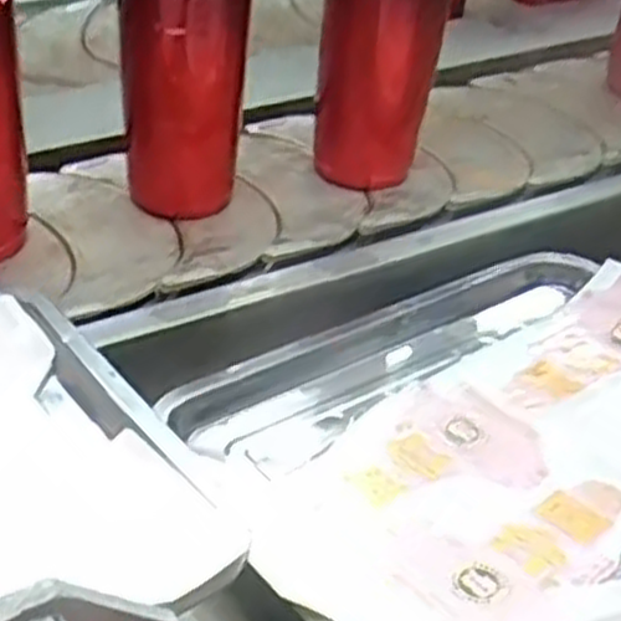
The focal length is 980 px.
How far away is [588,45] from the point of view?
3.390ft

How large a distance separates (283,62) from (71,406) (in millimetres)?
643

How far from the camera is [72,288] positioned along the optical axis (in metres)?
0.624

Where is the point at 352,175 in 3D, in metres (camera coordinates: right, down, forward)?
(0.032, -0.104, 0.768)

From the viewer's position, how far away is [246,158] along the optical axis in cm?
77.5

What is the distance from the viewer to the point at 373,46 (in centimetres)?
70.9

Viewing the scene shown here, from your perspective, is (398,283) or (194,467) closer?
(194,467)

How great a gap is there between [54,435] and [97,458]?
36 mm

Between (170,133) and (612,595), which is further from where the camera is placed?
(170,133)

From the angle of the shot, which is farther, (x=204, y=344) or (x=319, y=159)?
(x=319, y=159)

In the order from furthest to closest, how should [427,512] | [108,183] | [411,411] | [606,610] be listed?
[108,183]
[411,411]
[427,512]
[606,610]

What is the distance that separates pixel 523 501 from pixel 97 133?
0.442 meters

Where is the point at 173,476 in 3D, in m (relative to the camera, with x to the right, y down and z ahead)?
(-0.061, 0.074, 0.431)

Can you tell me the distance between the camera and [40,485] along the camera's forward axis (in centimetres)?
44.6

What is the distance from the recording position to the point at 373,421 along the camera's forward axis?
0.553 metres

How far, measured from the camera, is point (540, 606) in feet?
1.437

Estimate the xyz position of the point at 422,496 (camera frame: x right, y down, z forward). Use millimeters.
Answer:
(58, 95, 501)

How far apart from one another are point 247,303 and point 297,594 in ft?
0.708

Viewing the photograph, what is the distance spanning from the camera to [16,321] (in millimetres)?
526

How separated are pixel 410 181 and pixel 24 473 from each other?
0.437 m

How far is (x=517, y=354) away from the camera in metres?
0.603

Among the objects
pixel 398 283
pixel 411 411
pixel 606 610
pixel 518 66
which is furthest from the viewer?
pixel 518 66

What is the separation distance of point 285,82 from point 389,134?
329 mm
